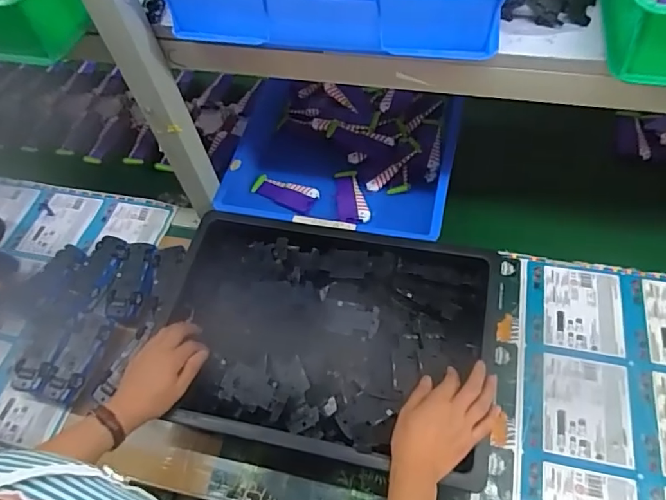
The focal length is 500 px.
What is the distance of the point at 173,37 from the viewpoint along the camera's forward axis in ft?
1.949

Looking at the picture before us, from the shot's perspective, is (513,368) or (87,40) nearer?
(87,40)

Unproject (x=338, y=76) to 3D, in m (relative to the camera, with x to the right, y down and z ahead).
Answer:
(0.007, -0.203, 0.582)

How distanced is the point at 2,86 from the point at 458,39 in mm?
1143

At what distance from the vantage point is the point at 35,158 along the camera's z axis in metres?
1.012

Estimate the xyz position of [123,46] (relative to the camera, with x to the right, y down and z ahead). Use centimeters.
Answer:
(-24.1, -23.5, 57.4)

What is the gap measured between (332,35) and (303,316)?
348mm

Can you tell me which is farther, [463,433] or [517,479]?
[517,479]

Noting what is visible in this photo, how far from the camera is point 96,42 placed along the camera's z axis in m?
0.629

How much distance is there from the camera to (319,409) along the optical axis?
2.011 feet

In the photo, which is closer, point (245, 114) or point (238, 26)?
point (238, 26)

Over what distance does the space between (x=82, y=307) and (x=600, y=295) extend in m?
0.791

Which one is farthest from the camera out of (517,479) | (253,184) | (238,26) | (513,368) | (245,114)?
(245,114)

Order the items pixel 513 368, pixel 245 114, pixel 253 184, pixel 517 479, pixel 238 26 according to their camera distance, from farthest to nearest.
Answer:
1. pixel 245 114
2. pixel 253 184
3. pixel 513 368
4. pixel 517 479
5. pixel 238 26

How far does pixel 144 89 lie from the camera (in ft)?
2.031

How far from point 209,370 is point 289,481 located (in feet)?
0.591

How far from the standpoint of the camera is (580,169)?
91.4cm

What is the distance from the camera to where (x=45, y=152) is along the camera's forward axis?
101.1 cm

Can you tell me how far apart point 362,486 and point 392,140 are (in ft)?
1.828

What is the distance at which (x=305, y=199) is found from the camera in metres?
0.873

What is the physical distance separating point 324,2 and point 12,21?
32.8 centimetres

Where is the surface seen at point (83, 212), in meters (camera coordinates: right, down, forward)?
(-0.467, -0.070, 0.939)

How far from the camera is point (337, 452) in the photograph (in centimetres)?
57.7
